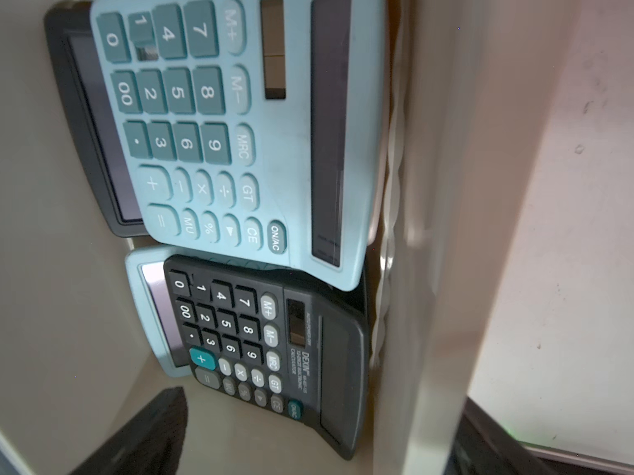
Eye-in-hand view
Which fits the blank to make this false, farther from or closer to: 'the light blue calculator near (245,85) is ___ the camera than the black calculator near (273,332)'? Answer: farther from
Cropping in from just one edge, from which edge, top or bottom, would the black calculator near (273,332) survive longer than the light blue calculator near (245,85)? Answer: top
